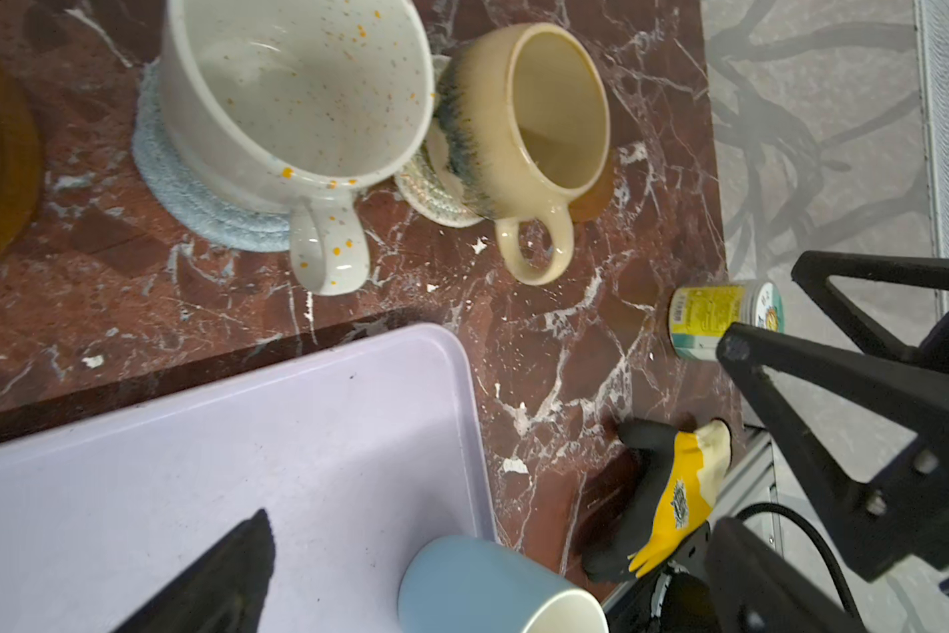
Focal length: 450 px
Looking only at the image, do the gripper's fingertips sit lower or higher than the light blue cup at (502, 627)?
In the image, the gripper's fingertips appear higher than the light blue cup at (502, 627).

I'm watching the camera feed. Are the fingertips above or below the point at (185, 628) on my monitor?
The fingertips appear above the point at (185, 628) in the picture.

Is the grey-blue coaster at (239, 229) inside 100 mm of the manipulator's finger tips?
No.

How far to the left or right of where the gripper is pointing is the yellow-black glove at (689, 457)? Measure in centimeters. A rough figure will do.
It's 20 cm right.

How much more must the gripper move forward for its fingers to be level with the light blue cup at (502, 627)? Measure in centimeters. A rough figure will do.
About 6 cm along the axis.

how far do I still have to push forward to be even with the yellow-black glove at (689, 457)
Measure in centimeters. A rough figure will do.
27 cm along the approach axis.

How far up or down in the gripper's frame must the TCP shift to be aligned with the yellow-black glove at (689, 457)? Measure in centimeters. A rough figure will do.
The gripper's vertical error to the yellow-black glove at (689, 457), expressed in its own frame, is 26 cm down.

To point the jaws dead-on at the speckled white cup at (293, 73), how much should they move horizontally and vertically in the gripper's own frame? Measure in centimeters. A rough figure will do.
The in-plane displacement from the gripper axis to the speckled white cup at (293, 73) amounts to 10 cm left and 8 cm up.

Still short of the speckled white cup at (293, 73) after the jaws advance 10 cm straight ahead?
Yes.

